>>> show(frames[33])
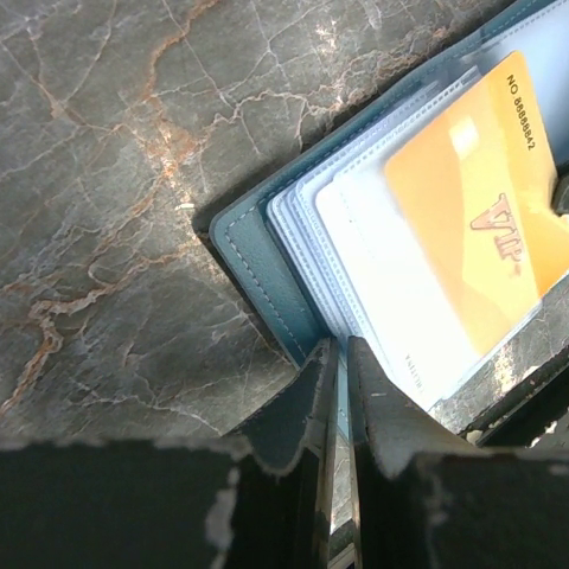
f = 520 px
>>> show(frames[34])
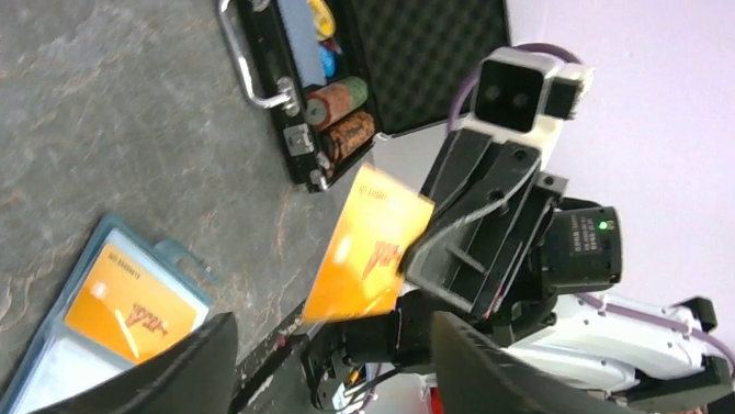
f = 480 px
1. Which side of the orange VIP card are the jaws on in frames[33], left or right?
Left.
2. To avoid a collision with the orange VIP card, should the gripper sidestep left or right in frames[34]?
Right.
